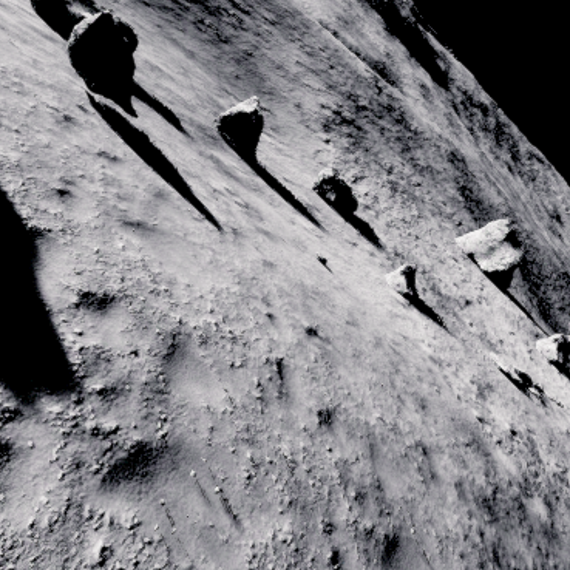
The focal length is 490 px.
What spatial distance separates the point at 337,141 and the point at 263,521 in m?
45.0

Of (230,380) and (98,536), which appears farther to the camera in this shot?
(230,380)

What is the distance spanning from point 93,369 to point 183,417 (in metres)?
1.15

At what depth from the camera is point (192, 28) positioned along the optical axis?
36.4m

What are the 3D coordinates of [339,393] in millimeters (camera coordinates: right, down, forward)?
(884, 1887, 8857)

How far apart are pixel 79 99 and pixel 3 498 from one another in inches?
359

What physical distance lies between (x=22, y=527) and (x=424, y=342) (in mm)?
16904

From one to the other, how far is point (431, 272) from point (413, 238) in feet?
23.7

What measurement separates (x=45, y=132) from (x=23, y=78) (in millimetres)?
2031

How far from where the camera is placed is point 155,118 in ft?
48.7

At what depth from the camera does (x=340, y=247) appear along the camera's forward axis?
22.0 m

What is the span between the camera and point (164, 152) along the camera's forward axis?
12.1 meters

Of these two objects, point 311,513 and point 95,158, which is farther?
point 95,158

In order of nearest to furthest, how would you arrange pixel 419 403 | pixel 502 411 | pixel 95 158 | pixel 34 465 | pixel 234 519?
pixel 34 465 → pixel 234 519 → pixel 95 158 → pixel 419 403 → pixel 502 411

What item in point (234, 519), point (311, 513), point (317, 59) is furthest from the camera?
point (317, 59)

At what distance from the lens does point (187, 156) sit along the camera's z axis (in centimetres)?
1375

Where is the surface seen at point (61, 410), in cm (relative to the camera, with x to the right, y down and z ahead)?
(-201, 112, 416)

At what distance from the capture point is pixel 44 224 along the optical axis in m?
5.69

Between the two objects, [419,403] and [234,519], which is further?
[419,403]

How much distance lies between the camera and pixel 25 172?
619 centimetres

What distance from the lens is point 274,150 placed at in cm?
3223

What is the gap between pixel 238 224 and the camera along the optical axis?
38.5 ft

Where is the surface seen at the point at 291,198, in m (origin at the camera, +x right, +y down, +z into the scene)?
(0.15, -3.89, 22.65)
